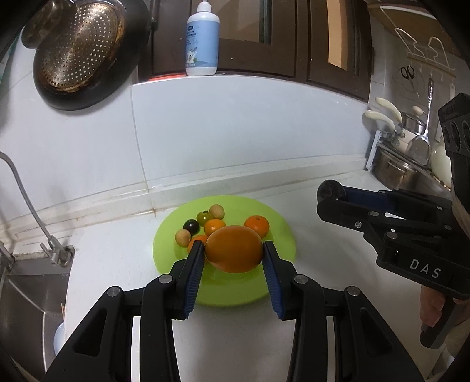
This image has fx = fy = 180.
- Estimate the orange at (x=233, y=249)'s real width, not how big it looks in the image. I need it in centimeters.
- About 3.6 centimeters.
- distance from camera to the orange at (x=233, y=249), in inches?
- About 4.1 inches.
